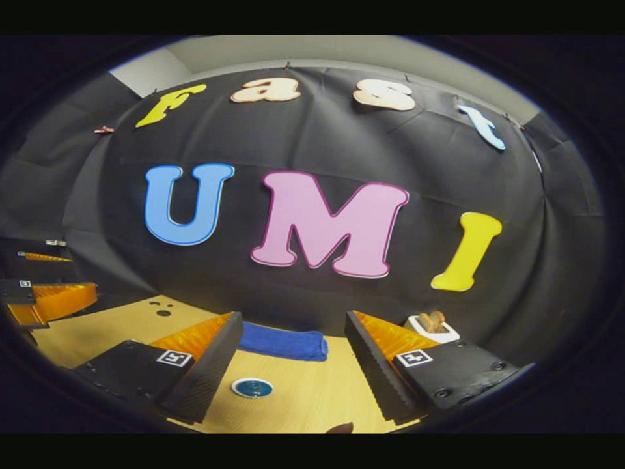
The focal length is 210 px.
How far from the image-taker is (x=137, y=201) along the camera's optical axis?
54.8cm

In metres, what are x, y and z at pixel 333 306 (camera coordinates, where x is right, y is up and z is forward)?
(0.063, -0.239, 0.574)

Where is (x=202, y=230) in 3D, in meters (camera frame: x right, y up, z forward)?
(-0.332, 0.016, 0.563)

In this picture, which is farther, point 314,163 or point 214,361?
point 314,163

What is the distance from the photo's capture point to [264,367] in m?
0.444

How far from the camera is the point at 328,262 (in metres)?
0.555

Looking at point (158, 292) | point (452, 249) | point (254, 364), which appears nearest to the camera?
point (254, 364)

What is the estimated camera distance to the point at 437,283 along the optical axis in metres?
0.536

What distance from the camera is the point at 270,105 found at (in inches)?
22.55

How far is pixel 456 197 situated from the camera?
1.716 ft

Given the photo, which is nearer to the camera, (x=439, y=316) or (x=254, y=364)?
(x=254, y=364)

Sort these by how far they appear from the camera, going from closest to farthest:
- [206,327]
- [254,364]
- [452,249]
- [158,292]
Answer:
[206,327] → [254,364] → [452,249] → [158,292]

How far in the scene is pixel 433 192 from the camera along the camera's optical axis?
53.3 centimetres

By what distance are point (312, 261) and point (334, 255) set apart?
0.205 ft

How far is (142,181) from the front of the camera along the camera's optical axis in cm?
54.5

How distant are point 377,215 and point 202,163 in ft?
1.882

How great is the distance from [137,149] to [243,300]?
2.675ft

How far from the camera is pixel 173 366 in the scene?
0.174 ft

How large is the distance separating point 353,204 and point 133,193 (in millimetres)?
778

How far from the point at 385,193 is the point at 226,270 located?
1.729 feet

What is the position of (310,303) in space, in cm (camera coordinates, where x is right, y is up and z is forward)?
(-0.2, -23.1, 57.8)

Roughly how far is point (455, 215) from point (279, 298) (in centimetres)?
61.0

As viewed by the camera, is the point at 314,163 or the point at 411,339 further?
the point at 314,163
